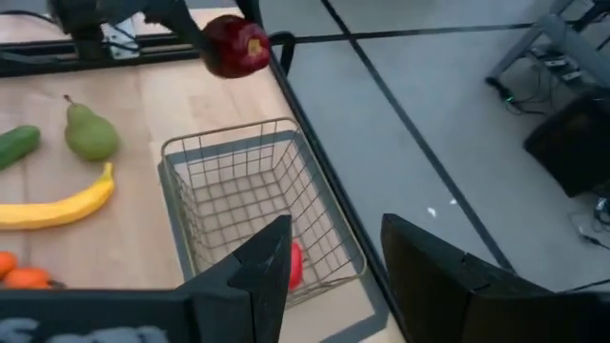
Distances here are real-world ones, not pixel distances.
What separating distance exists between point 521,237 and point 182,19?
6.704 ft

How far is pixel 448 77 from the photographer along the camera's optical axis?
2373 mm

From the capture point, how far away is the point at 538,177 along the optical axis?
2.024 metres

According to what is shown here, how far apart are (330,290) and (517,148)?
2.188m

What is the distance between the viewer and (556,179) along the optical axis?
2028mm

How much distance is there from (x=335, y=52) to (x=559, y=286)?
1.956 m

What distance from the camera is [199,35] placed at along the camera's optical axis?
0.299 meters

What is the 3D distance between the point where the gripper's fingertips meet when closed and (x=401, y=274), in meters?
0.029

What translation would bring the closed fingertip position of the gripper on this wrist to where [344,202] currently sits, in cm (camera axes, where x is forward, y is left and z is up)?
(47.9, -6.3, -3.7)

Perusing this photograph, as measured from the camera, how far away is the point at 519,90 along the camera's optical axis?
2.449m

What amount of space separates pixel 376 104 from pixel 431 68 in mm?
718

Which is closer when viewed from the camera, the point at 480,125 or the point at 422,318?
the point at 422,318

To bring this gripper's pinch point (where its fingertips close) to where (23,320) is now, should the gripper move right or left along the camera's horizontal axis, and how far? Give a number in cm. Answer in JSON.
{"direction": "left", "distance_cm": 4.4}

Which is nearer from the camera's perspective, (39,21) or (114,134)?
(114,134)

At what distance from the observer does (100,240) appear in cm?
47.6

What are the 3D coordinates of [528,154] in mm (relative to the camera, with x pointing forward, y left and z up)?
(2122, -1544, 129)

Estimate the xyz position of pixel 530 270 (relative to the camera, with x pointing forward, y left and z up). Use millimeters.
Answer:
(1636, -1202, -518)

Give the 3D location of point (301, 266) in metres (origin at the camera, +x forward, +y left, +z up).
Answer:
(0.459, 0.007, -0.138)

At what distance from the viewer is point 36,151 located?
0.523 m

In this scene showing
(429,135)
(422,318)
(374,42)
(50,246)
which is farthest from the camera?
(374,42)

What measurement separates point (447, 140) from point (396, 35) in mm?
1057

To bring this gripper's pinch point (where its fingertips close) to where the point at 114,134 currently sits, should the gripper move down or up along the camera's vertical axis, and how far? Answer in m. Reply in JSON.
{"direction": "up", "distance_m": 0.085}

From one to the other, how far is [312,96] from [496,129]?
4.426 ft

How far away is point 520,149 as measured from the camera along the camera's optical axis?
2134mm

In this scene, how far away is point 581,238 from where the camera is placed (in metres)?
1.829

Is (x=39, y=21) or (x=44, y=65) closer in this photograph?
(x=44, y=65)

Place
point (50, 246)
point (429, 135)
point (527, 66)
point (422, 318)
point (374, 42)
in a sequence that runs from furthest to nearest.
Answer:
point (527, 66) > point (374, 42) > point (429, 135) > point (50, 246) > point (422, 318)
